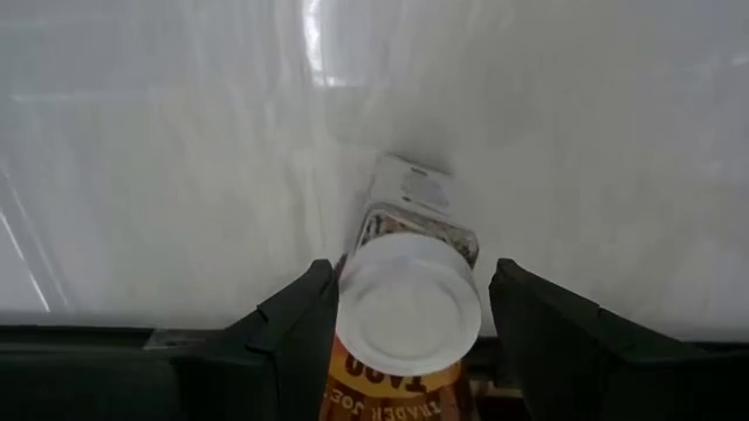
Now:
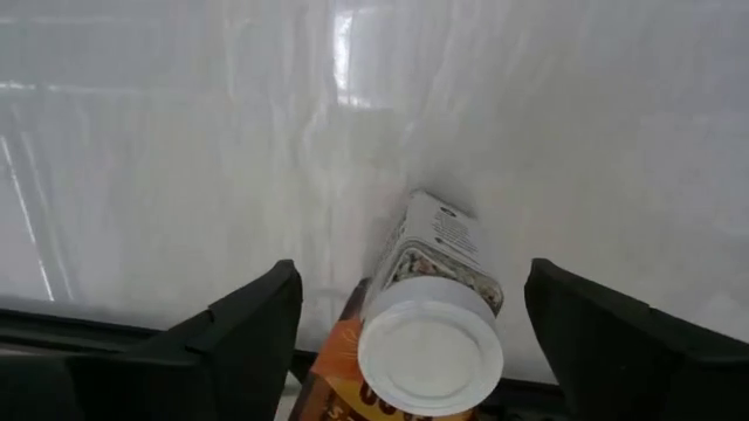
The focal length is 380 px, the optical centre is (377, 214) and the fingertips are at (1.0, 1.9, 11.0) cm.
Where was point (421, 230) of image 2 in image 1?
[388, 192]
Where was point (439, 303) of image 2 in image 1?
[411, 261]
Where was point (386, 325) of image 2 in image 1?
[360, 288]
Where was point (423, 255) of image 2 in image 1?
[389, 215]
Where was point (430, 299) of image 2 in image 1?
[402, 258]
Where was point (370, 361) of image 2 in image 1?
[348, 328]
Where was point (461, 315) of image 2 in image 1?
[435, 270]
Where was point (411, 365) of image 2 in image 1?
[389, 327]
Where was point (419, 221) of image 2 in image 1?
[386, 184]
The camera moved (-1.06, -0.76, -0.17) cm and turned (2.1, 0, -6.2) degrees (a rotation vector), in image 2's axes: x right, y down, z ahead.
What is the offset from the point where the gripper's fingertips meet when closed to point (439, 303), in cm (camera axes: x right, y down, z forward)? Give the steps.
Same point in image 1: (411, 261)
Lens distortion: small
Without the rotation = (411, 261) rotated by (-2.1, 0, 6.2) degrees = (405, 279)
Parallax in x = 405 - 439 = -34 px
Pixels from centre = 405 - 377 = 28 px
Depth = (focal length × move right - pixels from centre × move ahead) / parallax = (380 × (-1.06) - 28 × (-0.17)) / (-34) = (-402.8 - (-4.76)) / (-34) = -398.04 / (-34) = 11.7 cm
Right of the camera = (x - centre x) × depth / focal length = (439 - 377) × 11.7 / 380 = 1.9 cm
Down from the camera = (y - centre y) × depth / focal length = (303 - 214) × 11.7 / 380 = 2.7 cm
From the fingertips = (right, down, depth) - fingertips = (1.9, 2.7, 11.7) - (1.0, 1.9, 11.0) = (0.9, 0.8, 0.7) cm
Between the fingers? maybe
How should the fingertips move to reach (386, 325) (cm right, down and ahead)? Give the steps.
Same point in image 1: (360, 288)
Lens distortion: small
Without the rotation = (360, 288) rotated by (-2.1, 0, 6.2) degrees = (351, 300)
Parallax in x = 351 - 386 = -35 px
Pixels from centre = 351 - 377 = -26 px
Depth = (focal length × move right - pixels from centre × move ahead) / parallax = (380 × (-1.06) - (-26) × (-0.17)) / (-35) = (-402.8 - 4.42) / (-35) = -407.22 / (-35) = 11.6 cm
Right of the camera = (x - centre x) × depth / focal length = (386 - 377) × 11.6 / 380 = 0.3 cm
Down from the camera = (y - centre y) × depth / focal length = (325 - 214) × 11.6 / 380 = 3.4 cm
From the fingertips = (right, down, depth) - fingertips = (0.3, 3.4, 11.6) - (1.0, 1.9, 11.0) = (-0.7, 1.5, 0.6) cm
Between the fingers? maybe
